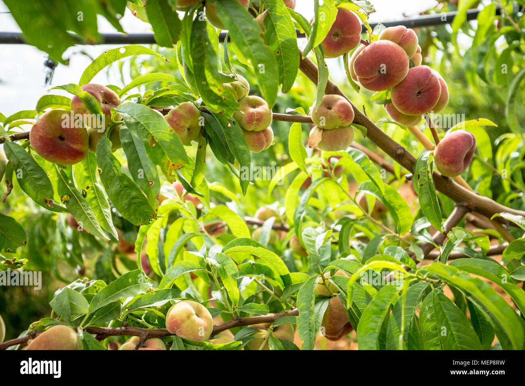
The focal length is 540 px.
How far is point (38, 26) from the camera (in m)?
0.46
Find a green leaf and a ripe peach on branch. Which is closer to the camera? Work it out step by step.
Green leaf: pixel (209, 72), depth ≈ 54.5 cm
Ripe peach on branch: pixel (342, 34), depth ≈ 62.7 cm
Depths: 54.5 < 62.7
Answer: green leaf
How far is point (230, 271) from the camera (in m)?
0.64
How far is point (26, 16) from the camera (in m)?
0.45
